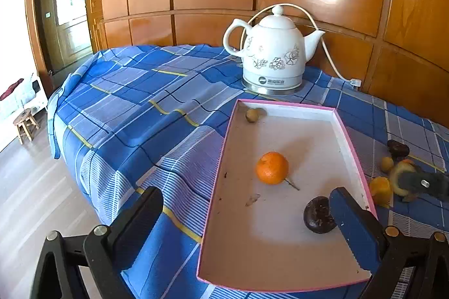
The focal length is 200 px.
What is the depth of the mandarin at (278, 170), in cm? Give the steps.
True size: about 3.8 cm
Edge pixels: (276, 184), (281, 154)
Size in the image = sqrt((281 - 276)^2 + (184 - 154)^2) = 30 px
Distance from the camera = focal length * true size / size in the image = 200 * 3.8 / 30 = 25.3 cm
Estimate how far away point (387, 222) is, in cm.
20.2
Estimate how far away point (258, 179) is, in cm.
26.2
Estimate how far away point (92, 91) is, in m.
0.478
